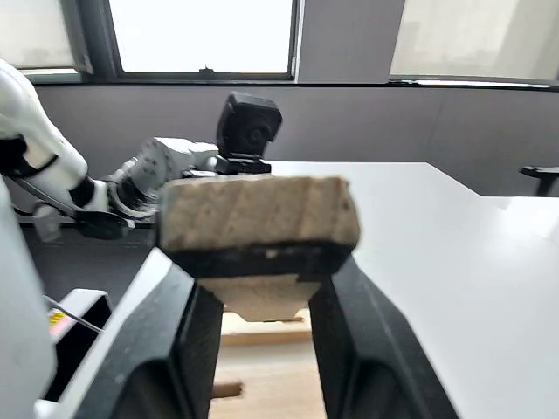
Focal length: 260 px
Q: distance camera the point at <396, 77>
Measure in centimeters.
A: 127.4
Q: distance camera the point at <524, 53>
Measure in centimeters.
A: 123.5
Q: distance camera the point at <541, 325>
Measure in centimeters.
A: 34.3
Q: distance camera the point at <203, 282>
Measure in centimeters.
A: 6.1
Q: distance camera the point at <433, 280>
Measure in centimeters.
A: 41.5
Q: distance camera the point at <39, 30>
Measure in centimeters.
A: 122.4
